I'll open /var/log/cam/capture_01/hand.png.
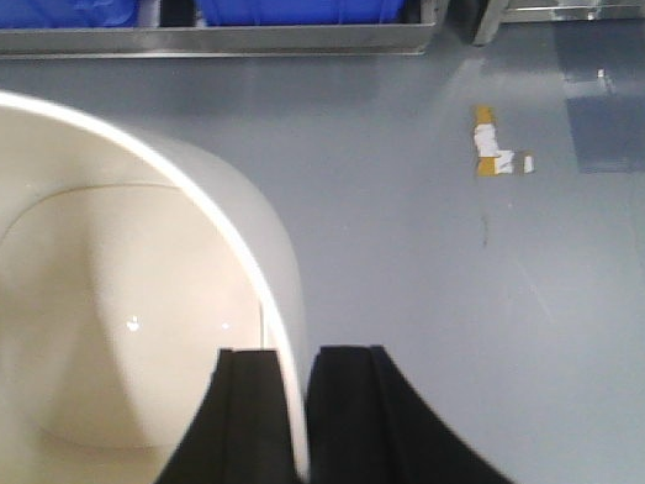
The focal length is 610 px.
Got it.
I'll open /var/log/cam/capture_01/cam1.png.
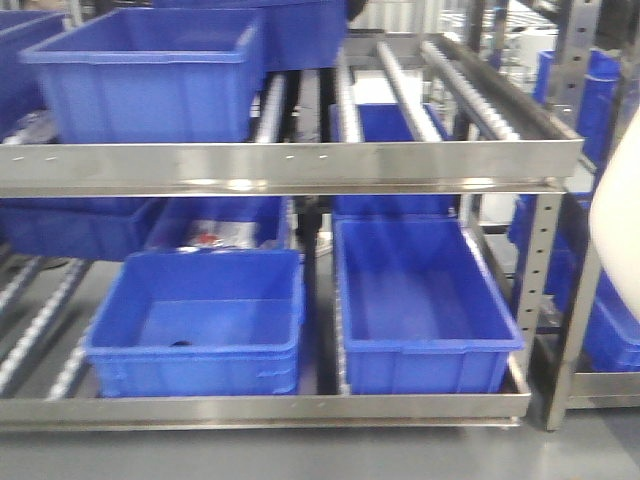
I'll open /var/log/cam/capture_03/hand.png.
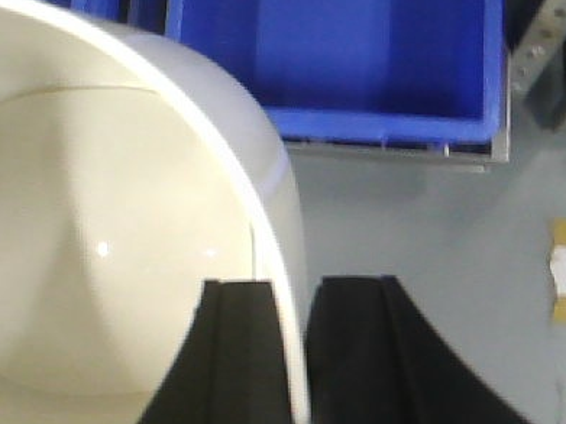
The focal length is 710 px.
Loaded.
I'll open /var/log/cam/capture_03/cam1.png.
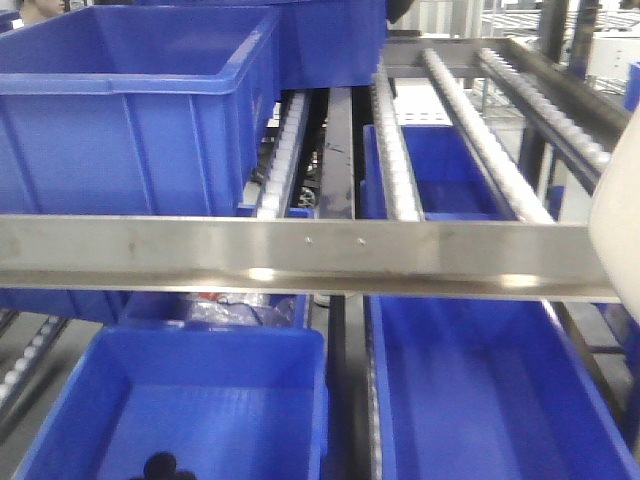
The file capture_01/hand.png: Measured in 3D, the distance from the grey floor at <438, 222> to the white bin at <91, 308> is 101.5 cm.
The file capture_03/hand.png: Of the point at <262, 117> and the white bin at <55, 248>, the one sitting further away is the white bin at <55, 248>.
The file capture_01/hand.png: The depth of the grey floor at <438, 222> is 114.5 cm.
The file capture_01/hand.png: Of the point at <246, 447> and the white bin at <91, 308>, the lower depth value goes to the point at <246, 447>.
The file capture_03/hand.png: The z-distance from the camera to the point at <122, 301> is 18.7 cm.
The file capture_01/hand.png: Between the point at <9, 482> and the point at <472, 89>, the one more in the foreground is the point at <9, 482>.
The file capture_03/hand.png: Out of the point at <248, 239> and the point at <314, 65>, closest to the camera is the point at <248, 239>.
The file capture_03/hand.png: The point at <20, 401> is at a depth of 18.6 cm.
